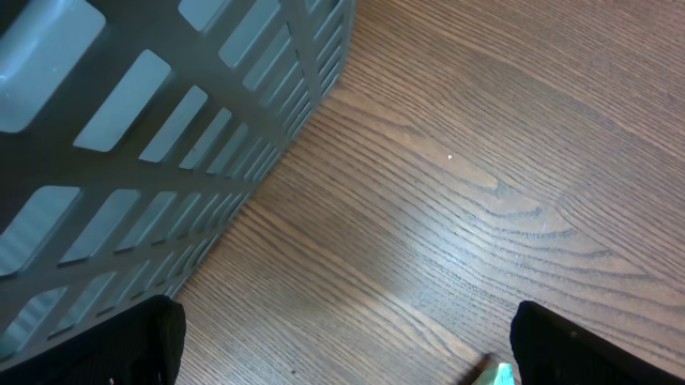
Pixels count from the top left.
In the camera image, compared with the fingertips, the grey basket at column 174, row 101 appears higher.
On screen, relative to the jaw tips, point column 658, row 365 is lower.
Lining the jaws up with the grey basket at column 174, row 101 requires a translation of 5 cm left and 5 cm up.
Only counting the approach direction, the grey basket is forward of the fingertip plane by 4 cm.
